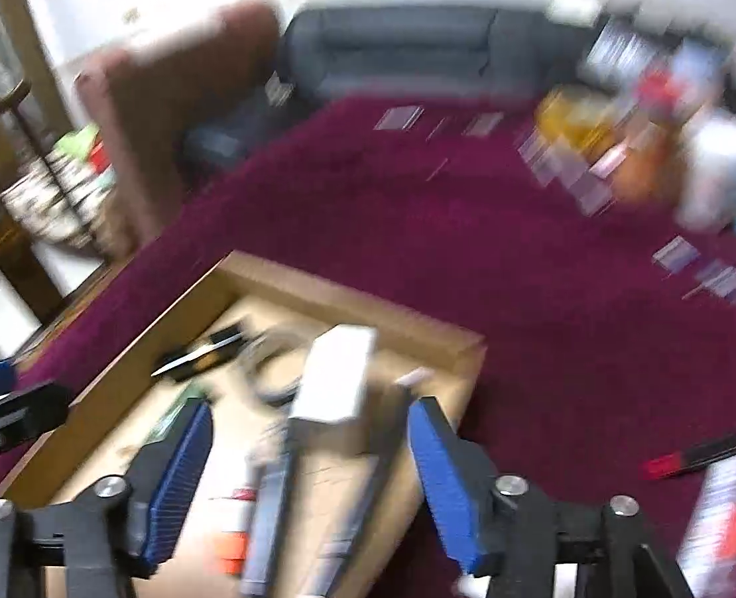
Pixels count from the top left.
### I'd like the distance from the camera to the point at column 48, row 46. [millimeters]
Roughly 1870 mm

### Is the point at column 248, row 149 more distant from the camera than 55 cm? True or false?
True

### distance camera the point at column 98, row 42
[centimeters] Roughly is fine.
Roughly 183 cm

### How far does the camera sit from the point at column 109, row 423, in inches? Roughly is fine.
Roughly 9 in

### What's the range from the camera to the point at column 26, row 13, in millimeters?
Roughly 1578 mm

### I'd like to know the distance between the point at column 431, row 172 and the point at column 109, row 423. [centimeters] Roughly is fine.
Roughly 40 cm

